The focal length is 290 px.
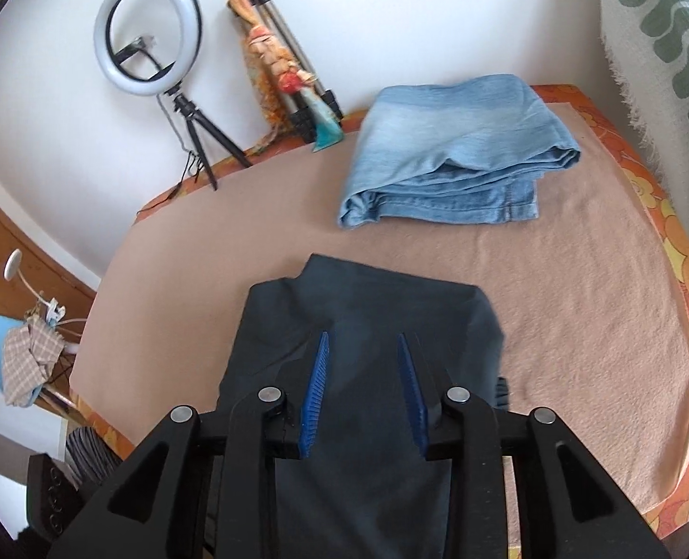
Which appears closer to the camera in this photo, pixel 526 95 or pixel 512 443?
pixel 512 443

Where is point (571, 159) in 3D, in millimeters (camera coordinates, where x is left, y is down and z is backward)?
(-209, -109, -195)

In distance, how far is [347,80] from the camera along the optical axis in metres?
0.432

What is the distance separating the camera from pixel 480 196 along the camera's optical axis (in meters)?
0.260

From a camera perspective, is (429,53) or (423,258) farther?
(429,53)

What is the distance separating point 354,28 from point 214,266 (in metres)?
0.436

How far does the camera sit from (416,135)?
1.012 ft

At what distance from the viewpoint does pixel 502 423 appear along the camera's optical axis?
2.64 inches

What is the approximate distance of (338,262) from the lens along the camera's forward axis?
273 mm

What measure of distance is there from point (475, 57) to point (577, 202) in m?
0.315

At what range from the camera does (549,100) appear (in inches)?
12.71

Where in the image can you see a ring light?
[148, 34]

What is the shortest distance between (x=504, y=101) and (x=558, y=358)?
326 millimetres

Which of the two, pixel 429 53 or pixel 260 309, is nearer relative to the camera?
pixel 260 309

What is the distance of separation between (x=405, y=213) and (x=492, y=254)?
0.094 metres

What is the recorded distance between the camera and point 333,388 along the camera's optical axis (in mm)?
204

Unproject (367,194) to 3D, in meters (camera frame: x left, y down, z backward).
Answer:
(-0.023, -0.085, -0.287)

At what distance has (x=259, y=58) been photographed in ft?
1.214
